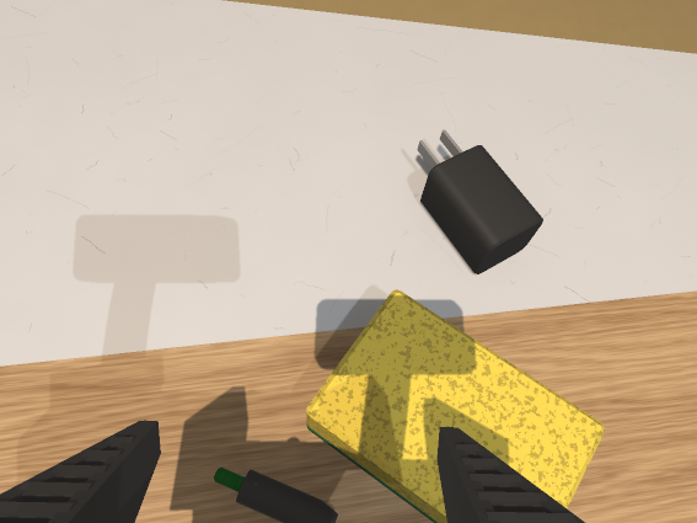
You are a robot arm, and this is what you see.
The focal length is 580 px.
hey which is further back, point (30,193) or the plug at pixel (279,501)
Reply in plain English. I think point (30,193).
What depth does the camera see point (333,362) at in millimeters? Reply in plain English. Around 238 mm.
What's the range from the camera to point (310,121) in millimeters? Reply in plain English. Its depth is about 293 mm.
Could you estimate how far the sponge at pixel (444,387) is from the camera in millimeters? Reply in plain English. Around 205 mm.
